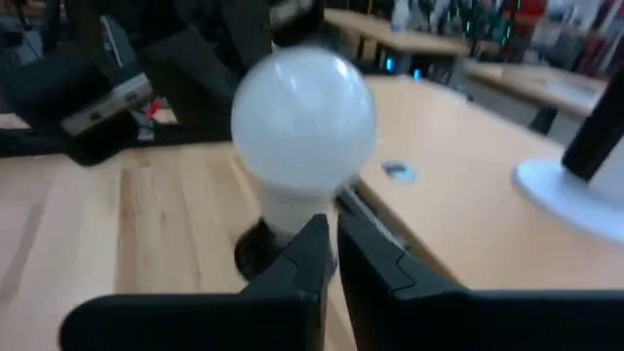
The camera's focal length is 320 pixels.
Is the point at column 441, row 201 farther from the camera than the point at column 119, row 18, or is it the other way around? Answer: point at column 441, row 201
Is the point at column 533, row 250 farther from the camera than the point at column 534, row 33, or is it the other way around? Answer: point at column 534, row 33
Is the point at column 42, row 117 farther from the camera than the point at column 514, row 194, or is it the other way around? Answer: point at column 514, row 194
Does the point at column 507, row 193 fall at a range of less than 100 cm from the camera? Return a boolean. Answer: True
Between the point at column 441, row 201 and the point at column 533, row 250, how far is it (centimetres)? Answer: 15.9
